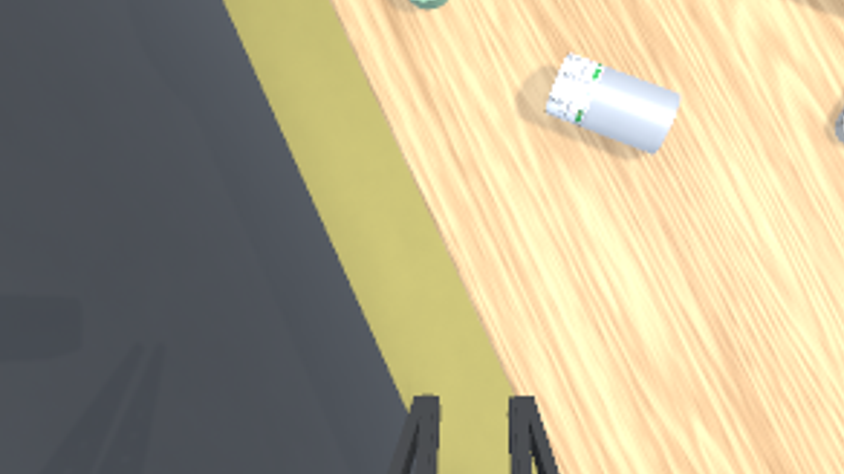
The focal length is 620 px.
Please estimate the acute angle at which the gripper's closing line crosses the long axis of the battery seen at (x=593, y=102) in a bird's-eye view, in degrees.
22°
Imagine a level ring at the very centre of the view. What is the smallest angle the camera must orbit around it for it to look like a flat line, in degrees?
80°
